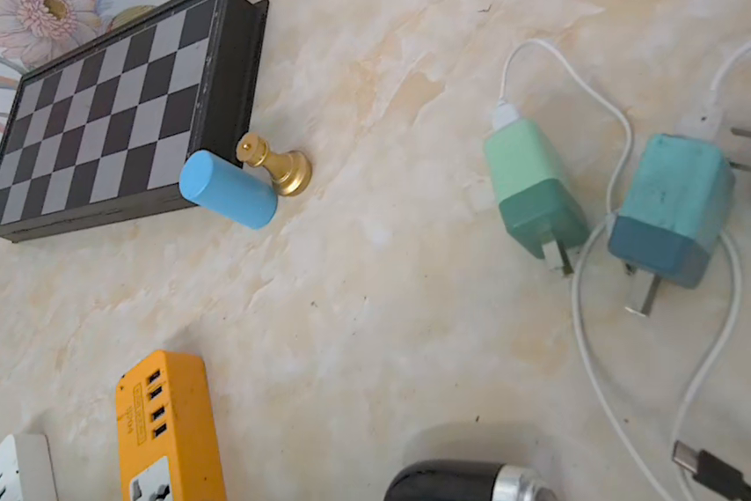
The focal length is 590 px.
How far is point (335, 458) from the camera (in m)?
0.304
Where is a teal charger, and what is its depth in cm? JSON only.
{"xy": [676, 210], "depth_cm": 20.8}
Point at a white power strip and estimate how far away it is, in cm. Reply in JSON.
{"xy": [19, 467], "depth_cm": 41.9}
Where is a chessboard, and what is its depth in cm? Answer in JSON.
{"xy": [142, 96], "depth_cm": 46.1}
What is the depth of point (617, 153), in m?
0.271
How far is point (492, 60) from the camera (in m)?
0.328
